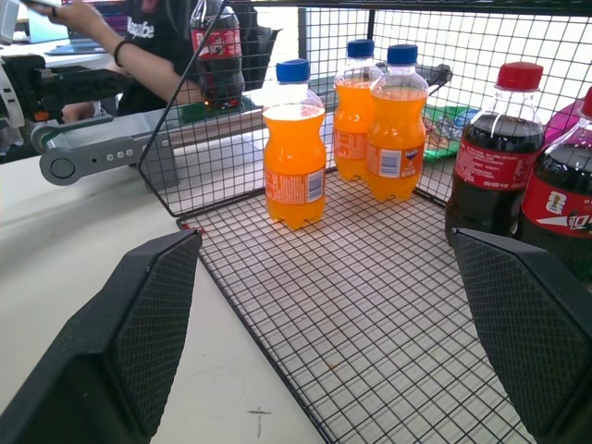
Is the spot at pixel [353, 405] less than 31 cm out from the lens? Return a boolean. true
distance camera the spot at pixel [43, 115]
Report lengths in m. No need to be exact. about 0.37 m
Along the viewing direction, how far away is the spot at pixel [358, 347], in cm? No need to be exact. about 26 cm
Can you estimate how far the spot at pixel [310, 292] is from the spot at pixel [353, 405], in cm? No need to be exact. about 10 cm
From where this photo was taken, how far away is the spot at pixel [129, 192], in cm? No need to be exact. about 47 cm
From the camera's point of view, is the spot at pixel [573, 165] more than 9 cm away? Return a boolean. true
